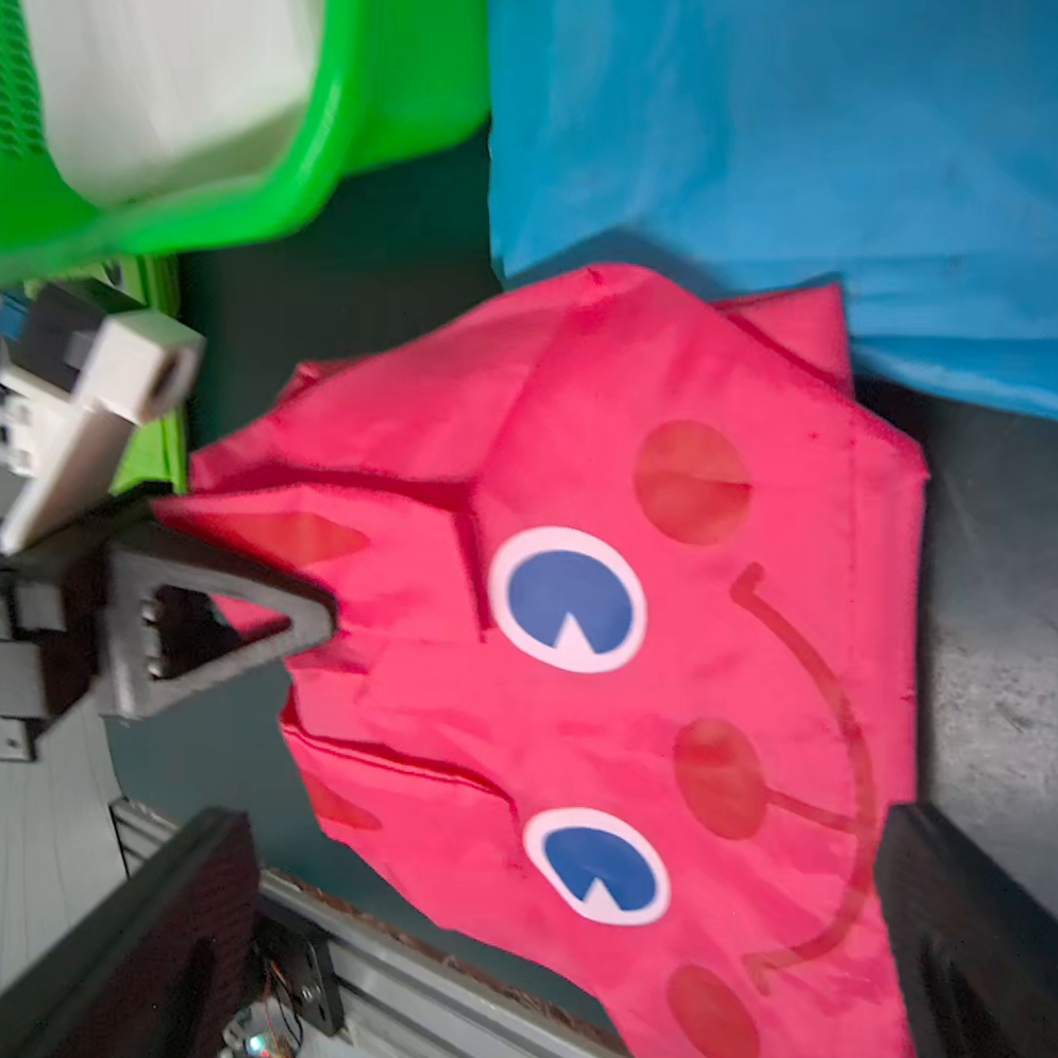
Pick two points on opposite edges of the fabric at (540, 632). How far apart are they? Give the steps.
True size ≈ 24.8 cm
Edge pixels: (537, 961), (545, 283)
Size in the image = √((545 - 537)² + (961 - 283)²) = 678 px
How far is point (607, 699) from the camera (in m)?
0.239
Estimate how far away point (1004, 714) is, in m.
0.191
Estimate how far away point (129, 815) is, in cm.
69.1
